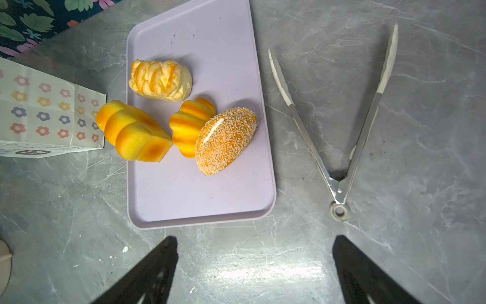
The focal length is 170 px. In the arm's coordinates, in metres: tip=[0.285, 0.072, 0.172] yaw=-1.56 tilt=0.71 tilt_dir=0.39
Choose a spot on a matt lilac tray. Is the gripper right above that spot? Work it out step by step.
Matt lilac tray: at (199, 189)
Where the gripper would land: (286, 204)
Gap right in the picture ≈ -0.141 m
Gap up in the picture ≈ 0.020 m
Picture right, in the arm's axes = (cos(yaw), sin(yaw)) = (cos(-1.56), sin(-1.56)) = (0.011, -1.000)
Picture up, in the arm's axes = (-sin(yaw), cos(yaw)) = (1.000, 0.011)
Move = gap right × picture right + gap up × picture up = -0.141 × (0.011, -1.000) + 0.020 × (1.000, 0.011) = (0.018, 0.141) m
New position = tip + move = (0.285, 0.072) + (0.018, 0.141) = (0.303, 0.213) m
Distance to move = √(0.018² + 0.141²) = 0.142 m
Lined up (within 0.02 m)? 0.142 ≥ 0.02, so no
